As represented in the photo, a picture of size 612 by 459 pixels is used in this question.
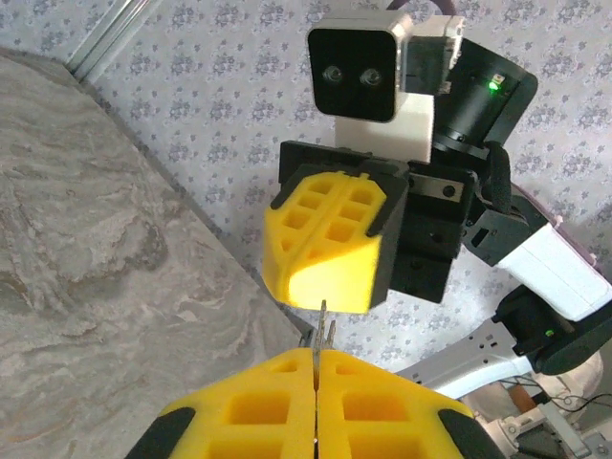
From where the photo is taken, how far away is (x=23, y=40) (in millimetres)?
627

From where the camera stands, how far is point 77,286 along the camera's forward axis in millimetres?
431

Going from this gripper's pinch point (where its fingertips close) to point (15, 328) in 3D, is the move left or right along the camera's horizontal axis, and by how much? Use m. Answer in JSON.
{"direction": "left", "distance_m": 0.272}

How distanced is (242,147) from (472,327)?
1.945 ft

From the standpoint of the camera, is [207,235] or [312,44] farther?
[207,235]

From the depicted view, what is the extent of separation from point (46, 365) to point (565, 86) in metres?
0.86

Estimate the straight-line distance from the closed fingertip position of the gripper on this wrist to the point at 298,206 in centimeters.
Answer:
6.8

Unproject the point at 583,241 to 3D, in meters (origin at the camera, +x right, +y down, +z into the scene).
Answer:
(0.542, 0.023, 0.719)

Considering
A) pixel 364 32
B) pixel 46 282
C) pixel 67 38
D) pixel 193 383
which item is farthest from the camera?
pixel 67 38

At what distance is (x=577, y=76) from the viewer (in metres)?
0.65

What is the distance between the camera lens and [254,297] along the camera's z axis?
0.74 meters

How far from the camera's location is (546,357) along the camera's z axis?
38.6 centimetres

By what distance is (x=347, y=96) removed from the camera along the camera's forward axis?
15.8 cm

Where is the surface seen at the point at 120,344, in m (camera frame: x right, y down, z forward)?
(-0.211, 0.132, 0.428)

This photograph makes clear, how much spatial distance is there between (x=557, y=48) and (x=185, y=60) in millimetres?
657

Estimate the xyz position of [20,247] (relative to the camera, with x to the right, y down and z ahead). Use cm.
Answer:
(-30.8, 1.9, 40.3)

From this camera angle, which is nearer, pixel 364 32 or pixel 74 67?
pixel 364 32

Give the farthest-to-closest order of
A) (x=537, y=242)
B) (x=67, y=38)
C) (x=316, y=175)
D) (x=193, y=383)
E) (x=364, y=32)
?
(x=67, y=38), (x=193, y=383), (x=537, y=242), (x=316, y=175), (x=364, y=32)

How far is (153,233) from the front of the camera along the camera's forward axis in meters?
0.61

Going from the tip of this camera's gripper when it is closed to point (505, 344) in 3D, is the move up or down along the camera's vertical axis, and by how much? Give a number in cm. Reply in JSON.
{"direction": "down", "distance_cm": 9.4}

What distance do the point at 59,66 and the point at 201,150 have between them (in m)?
0.30

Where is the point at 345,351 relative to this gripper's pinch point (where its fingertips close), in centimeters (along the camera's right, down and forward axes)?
(8.9, 23.2, 72.6)

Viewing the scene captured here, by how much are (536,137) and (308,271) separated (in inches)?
28.69

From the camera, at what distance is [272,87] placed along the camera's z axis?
2.233 ft

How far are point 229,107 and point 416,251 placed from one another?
60.9cm

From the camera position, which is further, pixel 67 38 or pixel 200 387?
pixel 67 38

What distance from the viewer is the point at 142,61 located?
27.60 inches
